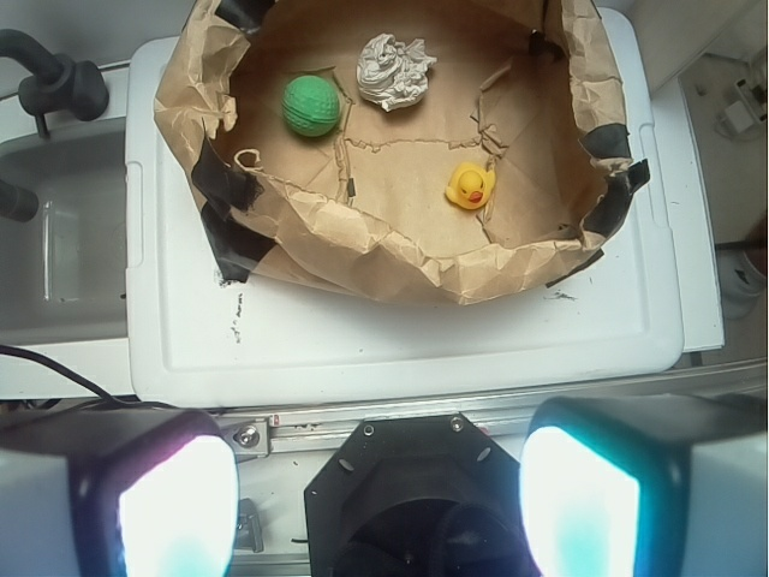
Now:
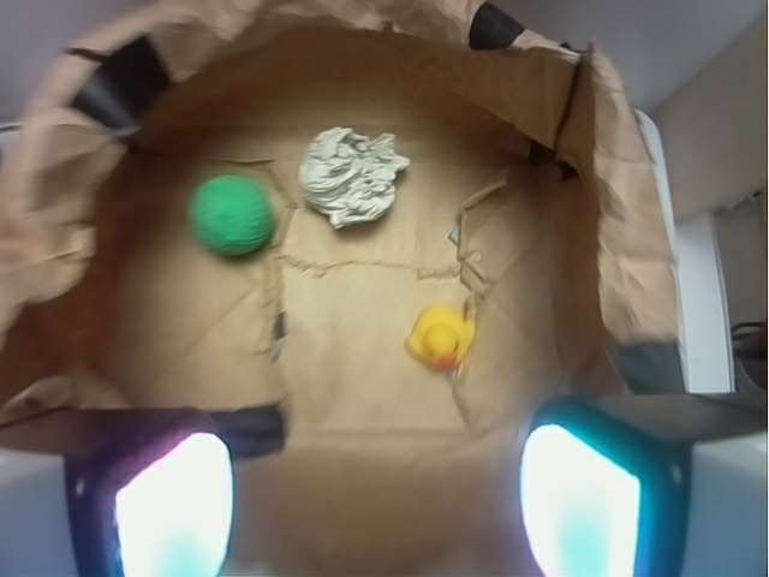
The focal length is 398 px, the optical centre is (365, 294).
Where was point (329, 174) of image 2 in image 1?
[380, 69]
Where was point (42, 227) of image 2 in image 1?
[208, 93]
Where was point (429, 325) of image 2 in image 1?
[461, 173]
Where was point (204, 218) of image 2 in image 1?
[297, 103]
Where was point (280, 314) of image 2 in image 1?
[350, 179]
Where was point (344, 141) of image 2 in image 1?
[388, 43]
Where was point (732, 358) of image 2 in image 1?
[706, 199]
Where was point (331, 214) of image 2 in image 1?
[381, 102]
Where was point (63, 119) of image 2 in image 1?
[212, 22]
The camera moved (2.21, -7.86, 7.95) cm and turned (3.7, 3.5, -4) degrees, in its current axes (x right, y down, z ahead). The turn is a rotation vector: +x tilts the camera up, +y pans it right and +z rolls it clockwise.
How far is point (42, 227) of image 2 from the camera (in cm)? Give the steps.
Match in image 1: (208, 93)
Lens distortion: too large to triangulate
Estimated depth: about 13.1 cm
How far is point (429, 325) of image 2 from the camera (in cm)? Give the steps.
Match in image 1: (461, 173)
Lens distortion: small
With the camera's turn undone = (461, 173) rotated by (-3.7, -3.5, 4) degrees = (441, 208)
Parallax in y = 208 - 325 = -117 px
Pixels from centre = 208 - 294 = -86 px
Depth = (focal length * move down - pixels from centre * move ahead) / parallax = (398 * (-7.86) - (-86) * 7.95) / (-117) = (-3128.28 - (-683.7)) / (-117) = -2444.58 / (-117) = 20.9 cm
